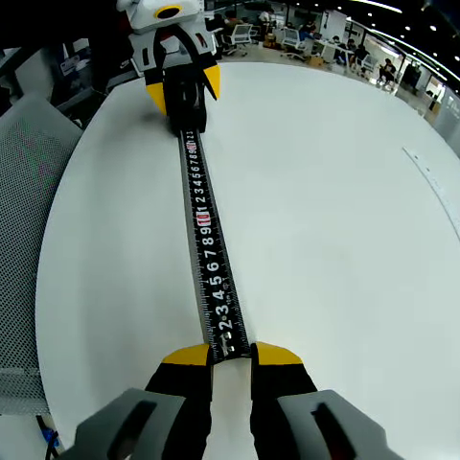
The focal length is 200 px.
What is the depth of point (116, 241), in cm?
15.9
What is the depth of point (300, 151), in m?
0.210
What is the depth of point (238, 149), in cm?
20.7
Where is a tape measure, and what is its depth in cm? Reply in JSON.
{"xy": [224, 333], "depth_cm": 11.7}
